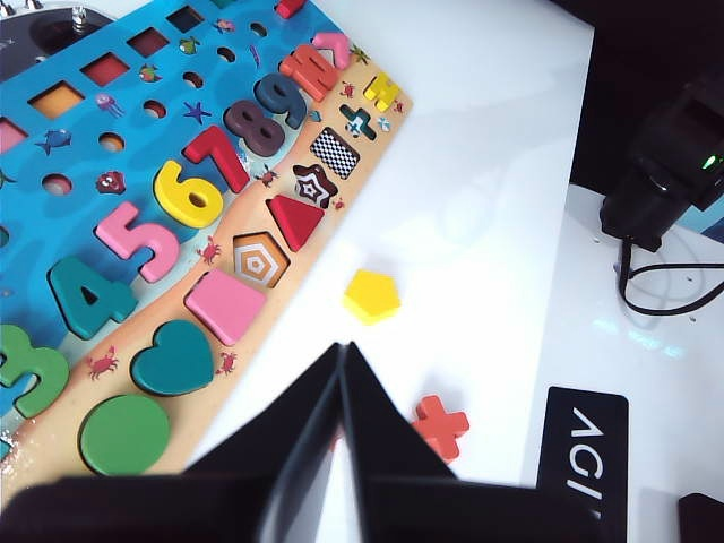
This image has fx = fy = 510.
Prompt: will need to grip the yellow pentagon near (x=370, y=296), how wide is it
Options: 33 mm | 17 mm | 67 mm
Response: 33 mm

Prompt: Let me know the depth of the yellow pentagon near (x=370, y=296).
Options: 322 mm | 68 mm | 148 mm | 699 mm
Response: 322 mm

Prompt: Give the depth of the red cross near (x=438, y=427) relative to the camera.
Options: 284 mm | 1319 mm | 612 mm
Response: 284 mm

